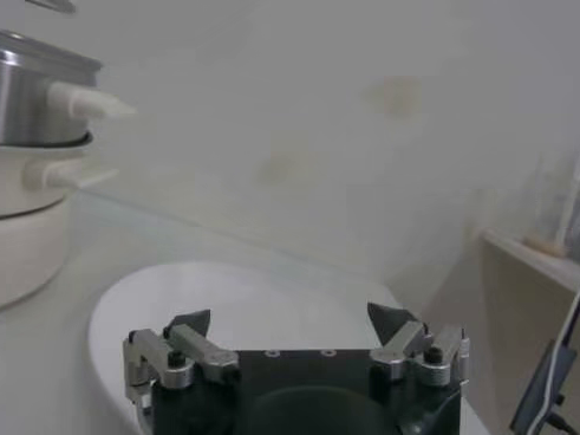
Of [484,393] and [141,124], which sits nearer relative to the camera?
[141,124]

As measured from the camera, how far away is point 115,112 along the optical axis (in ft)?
1.012

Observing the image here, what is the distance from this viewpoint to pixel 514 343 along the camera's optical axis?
2.665ft

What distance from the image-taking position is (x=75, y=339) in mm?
319

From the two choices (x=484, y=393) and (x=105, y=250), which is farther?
(x=484, y=393)

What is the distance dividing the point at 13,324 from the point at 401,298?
0.644 meters

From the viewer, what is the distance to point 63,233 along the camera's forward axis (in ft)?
1.208

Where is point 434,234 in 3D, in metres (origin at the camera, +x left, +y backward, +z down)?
(-0.270, -0.742, 0.032)

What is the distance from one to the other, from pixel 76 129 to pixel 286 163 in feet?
1.295

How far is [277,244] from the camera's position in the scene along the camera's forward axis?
71.6cm

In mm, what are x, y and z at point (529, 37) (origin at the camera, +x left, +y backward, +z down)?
(-402, -670, -302)

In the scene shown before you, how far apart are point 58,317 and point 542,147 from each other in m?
0.794

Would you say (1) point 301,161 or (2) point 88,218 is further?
(1) point 301,161

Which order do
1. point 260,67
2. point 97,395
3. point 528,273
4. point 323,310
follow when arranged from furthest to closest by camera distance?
point 528,273
point 260,67
point 323,310
point 97,395

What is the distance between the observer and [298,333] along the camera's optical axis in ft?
1.471

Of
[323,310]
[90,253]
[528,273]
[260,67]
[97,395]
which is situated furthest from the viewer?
[528,273]

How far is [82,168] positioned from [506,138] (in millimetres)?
688

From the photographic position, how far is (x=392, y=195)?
2.351ft

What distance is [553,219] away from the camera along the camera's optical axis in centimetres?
67.1

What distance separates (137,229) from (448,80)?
0.569 m

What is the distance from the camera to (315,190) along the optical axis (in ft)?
2.305

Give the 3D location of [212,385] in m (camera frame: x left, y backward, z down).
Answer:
(0.029, -0.142, 0.062)

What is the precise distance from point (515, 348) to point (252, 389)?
85.4 centimetres
